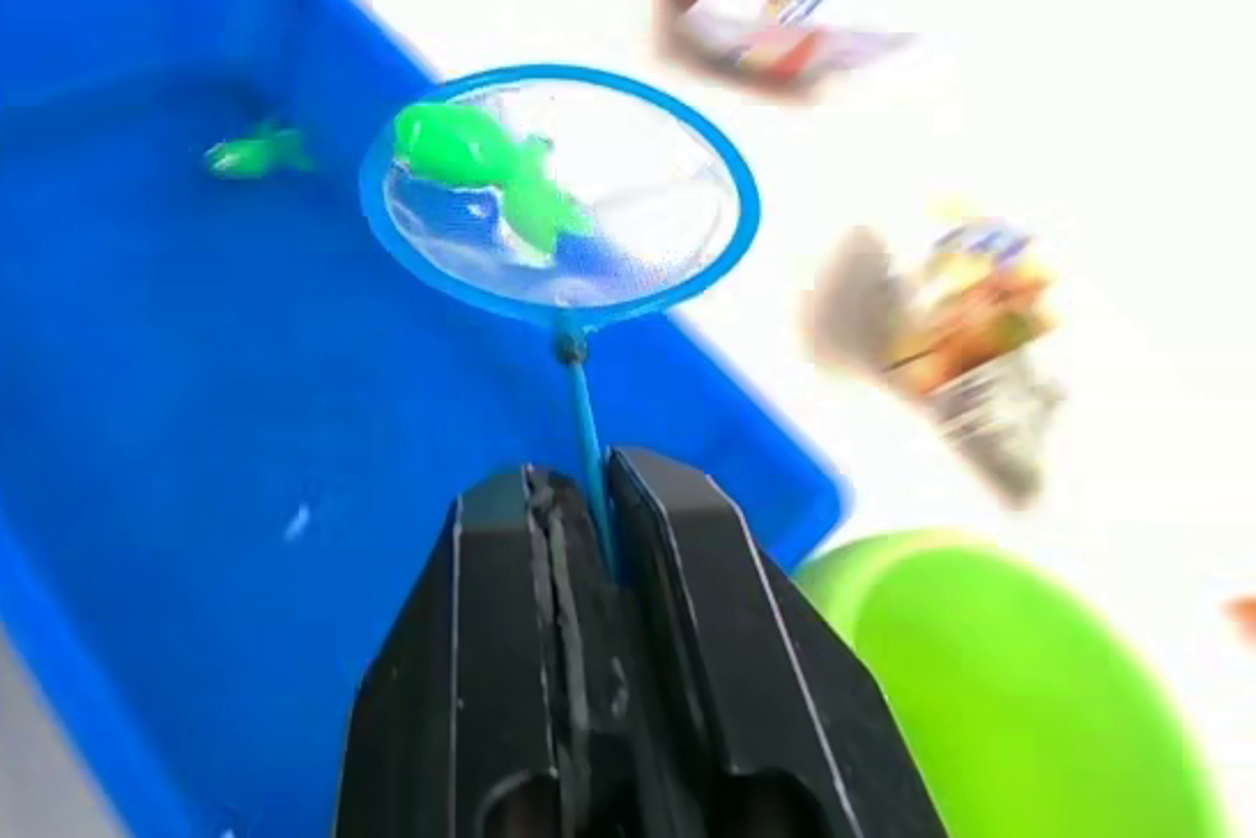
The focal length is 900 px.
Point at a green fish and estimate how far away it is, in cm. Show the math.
Pixel: (452, 143)
Edges: (402, 110), (593, 227)
Size in pixels = √((593 - 402)² + (227 - 110)²) = 224 px
Real size ≈ 4.7 cm
Depth = focal length · real size / size in pixels = 900 · 4.7 / 224 = 18.9 cm
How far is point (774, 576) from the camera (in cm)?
6.8
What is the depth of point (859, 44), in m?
0.54
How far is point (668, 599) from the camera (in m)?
0.07
